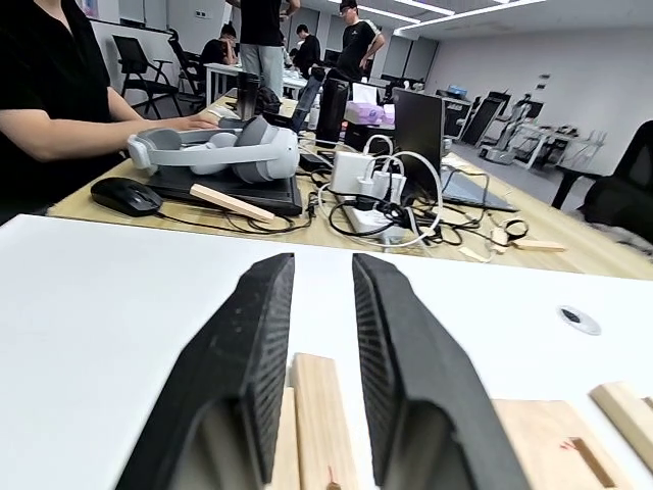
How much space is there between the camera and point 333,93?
1.00 metres

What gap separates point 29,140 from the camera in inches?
23.58

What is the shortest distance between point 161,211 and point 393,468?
498 millimetres

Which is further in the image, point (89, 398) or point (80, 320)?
point (80, 320)

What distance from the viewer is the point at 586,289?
0.52 metres

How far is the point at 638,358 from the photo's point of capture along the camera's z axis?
38.3 centimetres

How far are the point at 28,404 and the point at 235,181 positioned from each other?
43.4 centimetres

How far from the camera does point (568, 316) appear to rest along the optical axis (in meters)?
0.43

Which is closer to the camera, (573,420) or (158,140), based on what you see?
(573,420)

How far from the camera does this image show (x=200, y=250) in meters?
0.40

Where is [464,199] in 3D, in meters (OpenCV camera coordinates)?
(0.373, -0.140, 0.820)

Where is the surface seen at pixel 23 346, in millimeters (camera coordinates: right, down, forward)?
(-237, 75, 241)

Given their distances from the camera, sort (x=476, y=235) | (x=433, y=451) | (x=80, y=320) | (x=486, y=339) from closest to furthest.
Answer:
(x=433, y=451)
(x=80, y=320)
(x=486, y=339)
(x=476, y=235)

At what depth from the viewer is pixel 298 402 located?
22.4 centimetres

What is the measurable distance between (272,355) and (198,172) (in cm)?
54.1

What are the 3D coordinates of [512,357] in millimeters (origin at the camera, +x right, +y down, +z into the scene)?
(207, 116, 341)

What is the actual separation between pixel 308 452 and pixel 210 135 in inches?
25.30

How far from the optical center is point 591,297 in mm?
497

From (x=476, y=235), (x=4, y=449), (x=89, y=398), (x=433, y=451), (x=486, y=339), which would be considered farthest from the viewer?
(x=476, y=235)

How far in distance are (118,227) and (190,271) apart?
133 millimetres

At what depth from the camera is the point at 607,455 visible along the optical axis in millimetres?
231

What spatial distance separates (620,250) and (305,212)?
0.78 meters

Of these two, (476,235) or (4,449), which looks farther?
(476,235)
